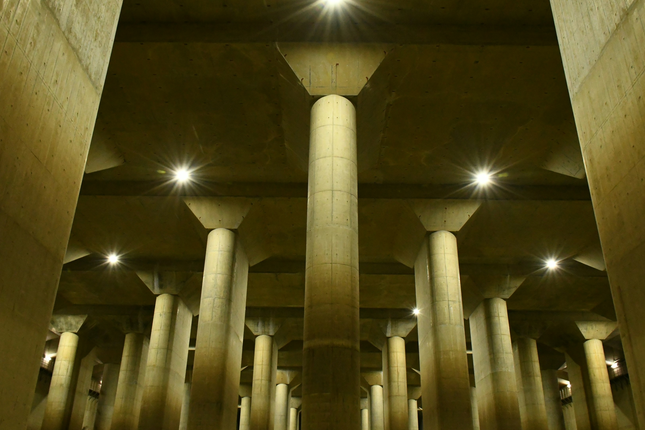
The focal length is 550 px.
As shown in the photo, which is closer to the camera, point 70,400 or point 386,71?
point 386,71

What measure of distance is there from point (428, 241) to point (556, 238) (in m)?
6.27

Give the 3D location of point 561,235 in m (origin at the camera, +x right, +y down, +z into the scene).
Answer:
(9.51, 0.80, 21.66)

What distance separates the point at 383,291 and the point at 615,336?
64.2 ft

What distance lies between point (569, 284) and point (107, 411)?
29.4 metres

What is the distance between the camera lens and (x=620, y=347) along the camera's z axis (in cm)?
3957

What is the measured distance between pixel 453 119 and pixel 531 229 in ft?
25.7

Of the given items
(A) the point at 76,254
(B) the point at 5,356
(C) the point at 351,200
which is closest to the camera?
(B) the point at 5,356

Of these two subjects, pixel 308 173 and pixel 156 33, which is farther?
pixel 308 173

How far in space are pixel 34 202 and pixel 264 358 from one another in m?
26.0

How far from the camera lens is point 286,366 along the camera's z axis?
42.2m

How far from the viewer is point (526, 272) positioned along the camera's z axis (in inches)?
956

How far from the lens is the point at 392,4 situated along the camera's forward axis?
41.1 ft

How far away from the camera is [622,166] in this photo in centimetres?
685

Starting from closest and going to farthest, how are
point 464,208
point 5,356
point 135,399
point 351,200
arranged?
point 5,356 → point 351,200 → point 464,208 → point 135,399

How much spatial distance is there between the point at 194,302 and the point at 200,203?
8903 millimetres

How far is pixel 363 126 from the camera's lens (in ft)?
47.8

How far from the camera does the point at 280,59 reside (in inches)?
526

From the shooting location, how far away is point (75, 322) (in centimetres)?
3132

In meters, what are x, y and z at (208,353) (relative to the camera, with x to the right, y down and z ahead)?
(-3.58, 4.34, 17.37)

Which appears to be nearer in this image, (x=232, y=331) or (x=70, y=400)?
(x=232, y=331)

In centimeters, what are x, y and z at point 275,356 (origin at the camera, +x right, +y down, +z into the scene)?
(-281, 848, 3290)

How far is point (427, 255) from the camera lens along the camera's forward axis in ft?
63.3
